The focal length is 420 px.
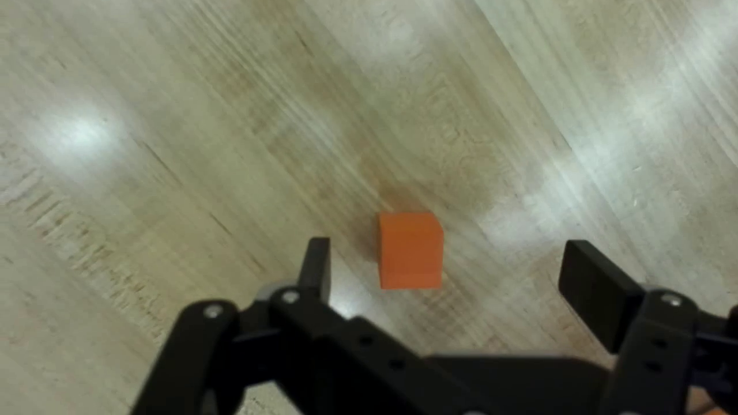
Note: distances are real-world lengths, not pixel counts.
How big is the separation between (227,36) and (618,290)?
0.17m

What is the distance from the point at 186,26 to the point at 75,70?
0.05 meters

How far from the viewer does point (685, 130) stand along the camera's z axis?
192 millimetres

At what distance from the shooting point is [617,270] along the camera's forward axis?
0.437 feet

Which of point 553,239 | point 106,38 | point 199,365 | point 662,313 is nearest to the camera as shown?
point 199,365

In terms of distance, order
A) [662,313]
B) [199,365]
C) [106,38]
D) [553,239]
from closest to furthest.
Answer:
[199,365] < [662,313] < [106,38] < [553,239]

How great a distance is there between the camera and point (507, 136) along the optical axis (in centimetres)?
18.9

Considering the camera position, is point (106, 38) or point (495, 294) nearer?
point (106, 38)

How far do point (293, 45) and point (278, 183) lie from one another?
59 millimetres

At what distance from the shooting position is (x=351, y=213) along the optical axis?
0.20 meters

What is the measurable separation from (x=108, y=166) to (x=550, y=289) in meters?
0.21

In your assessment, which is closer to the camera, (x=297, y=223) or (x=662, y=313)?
(x=662, y=313)

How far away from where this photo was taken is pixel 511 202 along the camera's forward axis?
0.646 feet

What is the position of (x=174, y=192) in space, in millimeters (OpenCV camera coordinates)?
(-87, -7, 189)

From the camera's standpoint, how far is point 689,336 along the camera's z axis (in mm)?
93

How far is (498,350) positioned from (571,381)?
0.14 m

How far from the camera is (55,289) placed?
0.20 meters

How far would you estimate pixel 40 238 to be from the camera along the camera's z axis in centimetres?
19.1

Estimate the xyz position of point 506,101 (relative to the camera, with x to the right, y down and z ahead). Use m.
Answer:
(0.059, -0.047, 0.185)

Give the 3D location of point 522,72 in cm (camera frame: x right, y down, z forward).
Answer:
(6.5, -5.9, 18.2)

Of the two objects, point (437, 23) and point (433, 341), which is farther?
point (433, 341)

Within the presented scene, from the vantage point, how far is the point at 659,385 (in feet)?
0.25

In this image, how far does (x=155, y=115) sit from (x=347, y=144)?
82mm
